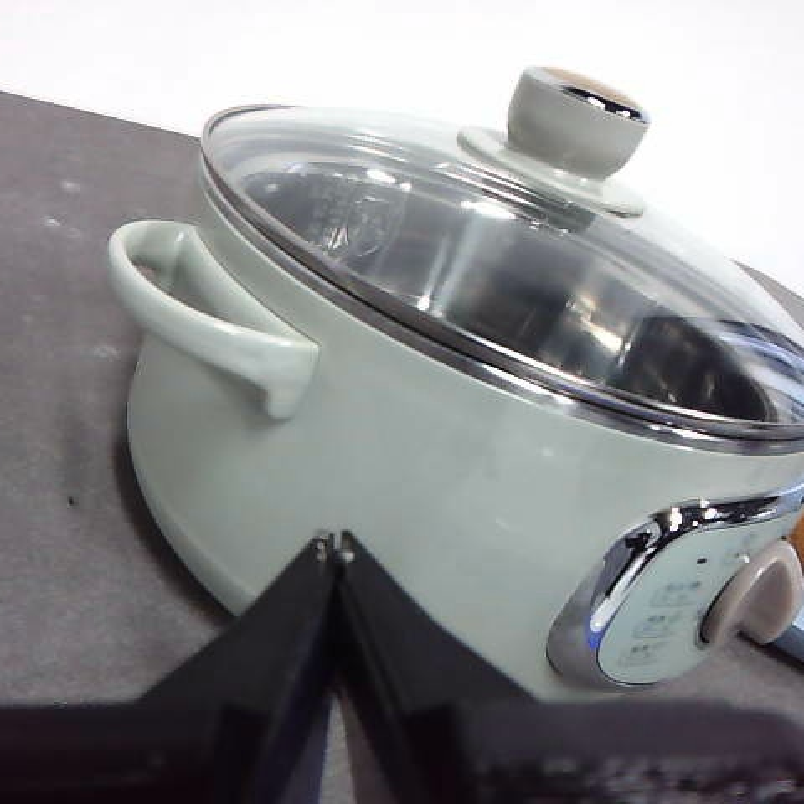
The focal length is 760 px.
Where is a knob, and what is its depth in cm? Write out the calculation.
Position in the image: (568, 121)
Endpoints: (513, 97), (634, 150)
Size in the image = sqrt((634 - 513)**2 + (150 - 97)**2) = 132 px
True size ~ 4.3 cm
Depth = focal length * true size / size in the image = 760 * 4.3 / 132 = 24.8 cm
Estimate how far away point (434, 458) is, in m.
0.197
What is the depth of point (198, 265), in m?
0.220
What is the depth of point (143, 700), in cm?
8.0
